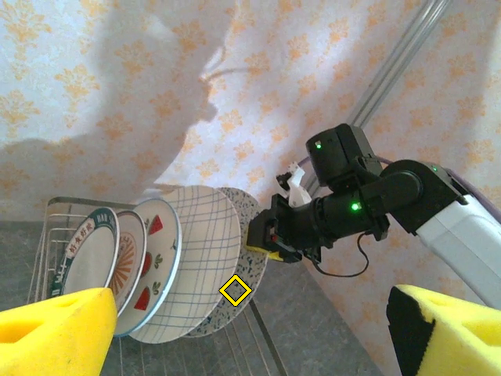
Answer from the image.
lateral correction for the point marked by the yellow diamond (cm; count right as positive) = -2.2
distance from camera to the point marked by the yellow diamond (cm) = 44.2
